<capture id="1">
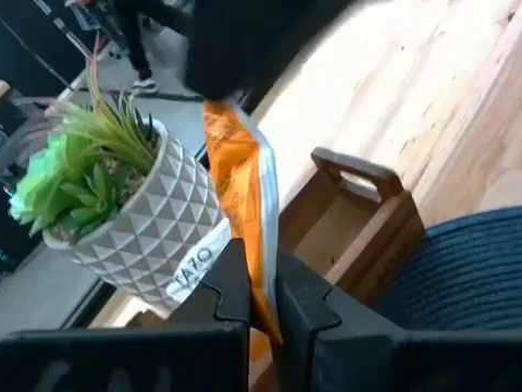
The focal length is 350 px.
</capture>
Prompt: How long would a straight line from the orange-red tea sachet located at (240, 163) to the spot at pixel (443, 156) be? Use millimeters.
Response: 234mm

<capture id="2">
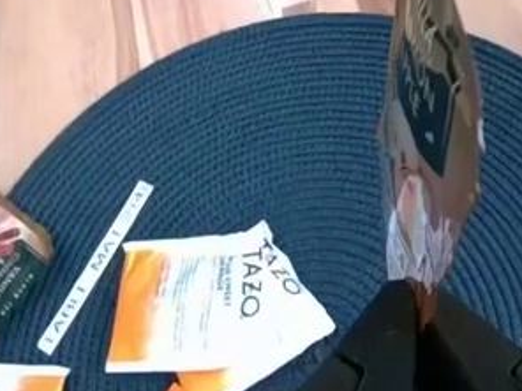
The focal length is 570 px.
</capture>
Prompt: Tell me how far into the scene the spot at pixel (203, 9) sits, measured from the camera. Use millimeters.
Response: 353mm

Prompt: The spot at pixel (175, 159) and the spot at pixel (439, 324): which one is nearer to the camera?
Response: the spot at pixel (439, 324)

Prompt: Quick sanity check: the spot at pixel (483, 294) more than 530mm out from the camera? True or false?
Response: false

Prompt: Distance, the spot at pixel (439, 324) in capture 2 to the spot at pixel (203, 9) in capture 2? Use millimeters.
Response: 307mm

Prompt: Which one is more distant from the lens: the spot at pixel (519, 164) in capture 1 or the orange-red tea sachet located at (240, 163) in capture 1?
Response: the spot at pixel (519, 164) in capture 1

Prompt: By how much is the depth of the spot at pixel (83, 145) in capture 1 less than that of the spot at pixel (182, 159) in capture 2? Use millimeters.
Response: 82mm

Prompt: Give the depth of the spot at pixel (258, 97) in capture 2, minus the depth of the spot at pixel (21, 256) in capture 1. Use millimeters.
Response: -2197mm

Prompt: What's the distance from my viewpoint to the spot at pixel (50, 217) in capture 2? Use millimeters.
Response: 326mm

